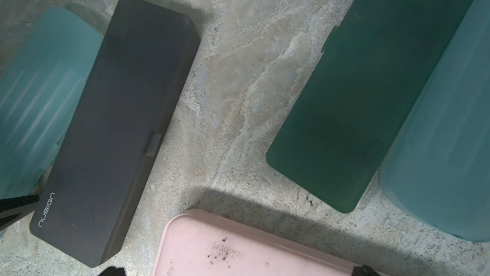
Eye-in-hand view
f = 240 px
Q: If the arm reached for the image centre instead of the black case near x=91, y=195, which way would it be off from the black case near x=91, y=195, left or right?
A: right
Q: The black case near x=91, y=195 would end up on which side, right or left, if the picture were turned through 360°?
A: left
